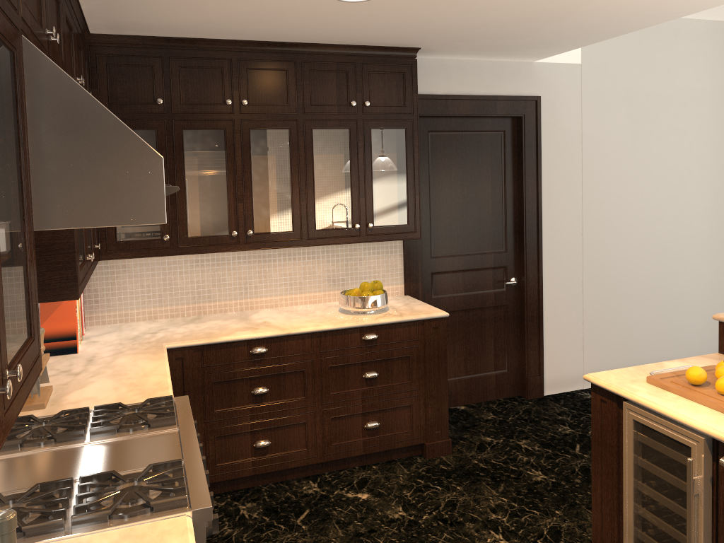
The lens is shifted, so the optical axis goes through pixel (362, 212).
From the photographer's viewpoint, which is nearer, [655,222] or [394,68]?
[394,68]

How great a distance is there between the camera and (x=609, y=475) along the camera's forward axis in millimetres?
2572

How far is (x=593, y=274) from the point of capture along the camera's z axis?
16.4 ft

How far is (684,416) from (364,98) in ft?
8.38

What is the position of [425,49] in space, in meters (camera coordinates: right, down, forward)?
(0.42, -1.08, 4.14)

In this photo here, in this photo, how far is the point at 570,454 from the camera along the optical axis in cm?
389

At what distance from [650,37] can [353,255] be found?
3053mm

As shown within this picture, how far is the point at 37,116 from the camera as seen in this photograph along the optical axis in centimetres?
146

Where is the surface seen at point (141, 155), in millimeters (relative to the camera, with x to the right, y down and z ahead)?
(-543, -140, 1539)

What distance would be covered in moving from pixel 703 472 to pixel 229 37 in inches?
122

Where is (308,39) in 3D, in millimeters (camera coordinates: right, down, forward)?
(-318, -1031, 3715)

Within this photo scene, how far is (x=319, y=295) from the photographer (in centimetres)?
425

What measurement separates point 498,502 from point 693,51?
4030 millimetres

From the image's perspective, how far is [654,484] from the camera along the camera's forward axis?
2321mm

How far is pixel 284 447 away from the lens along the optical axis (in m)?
3.60

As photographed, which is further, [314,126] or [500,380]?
[500,380]

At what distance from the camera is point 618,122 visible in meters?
5.01

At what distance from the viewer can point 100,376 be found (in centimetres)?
280

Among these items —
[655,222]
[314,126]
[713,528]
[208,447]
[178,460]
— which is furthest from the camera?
[655,222]

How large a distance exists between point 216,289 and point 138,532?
2.51m

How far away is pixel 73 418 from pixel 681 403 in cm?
222

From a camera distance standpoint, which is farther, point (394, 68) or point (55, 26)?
point (394, 68)

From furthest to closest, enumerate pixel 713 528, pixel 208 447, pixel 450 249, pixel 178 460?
pixel 450 249
pixel 208 447
pixel 713 528
pixel 178 460
